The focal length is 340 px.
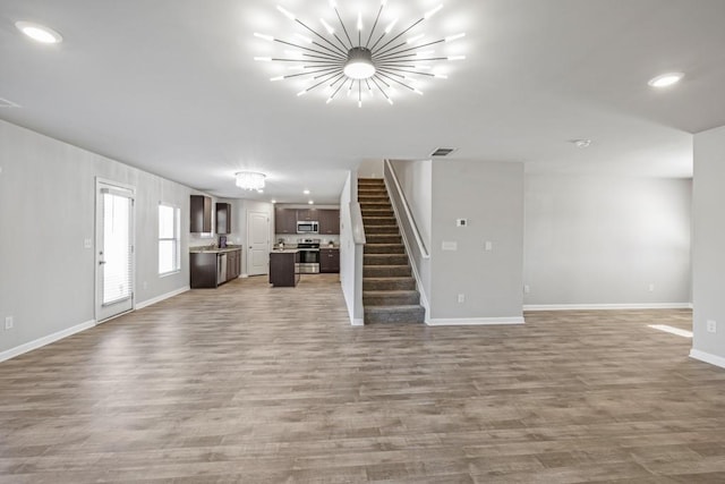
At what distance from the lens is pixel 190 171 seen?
5.89 meters

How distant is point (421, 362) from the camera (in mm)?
3486

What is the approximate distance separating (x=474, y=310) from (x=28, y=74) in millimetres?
5208

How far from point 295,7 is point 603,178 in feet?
21.0

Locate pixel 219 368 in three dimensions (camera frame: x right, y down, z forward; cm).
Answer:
(-137, 121, 328)

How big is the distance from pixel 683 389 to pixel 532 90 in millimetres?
2795

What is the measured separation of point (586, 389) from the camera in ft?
9.45

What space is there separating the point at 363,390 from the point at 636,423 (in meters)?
1.94

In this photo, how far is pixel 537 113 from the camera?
3078 mm

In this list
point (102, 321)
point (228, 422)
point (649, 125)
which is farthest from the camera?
point (102, 321)

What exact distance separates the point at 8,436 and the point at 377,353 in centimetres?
287

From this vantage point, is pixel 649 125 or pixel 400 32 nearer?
pixel 400 32

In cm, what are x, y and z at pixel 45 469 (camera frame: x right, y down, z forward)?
(-172, 124, 186)

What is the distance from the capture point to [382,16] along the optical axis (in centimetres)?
174

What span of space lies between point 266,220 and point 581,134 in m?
9.18

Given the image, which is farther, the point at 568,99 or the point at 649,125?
the point at 649,125

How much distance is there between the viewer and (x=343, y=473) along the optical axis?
185cm

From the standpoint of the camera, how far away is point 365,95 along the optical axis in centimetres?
271

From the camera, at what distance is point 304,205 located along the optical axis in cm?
1164

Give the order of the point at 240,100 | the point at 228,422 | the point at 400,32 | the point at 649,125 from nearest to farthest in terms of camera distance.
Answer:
the point at 400,32 → the point at 228,422 → the point at 240,100 → the point at 649,125

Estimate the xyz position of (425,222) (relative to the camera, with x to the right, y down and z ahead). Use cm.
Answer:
(97, -30, 528)

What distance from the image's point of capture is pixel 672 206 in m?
6.28
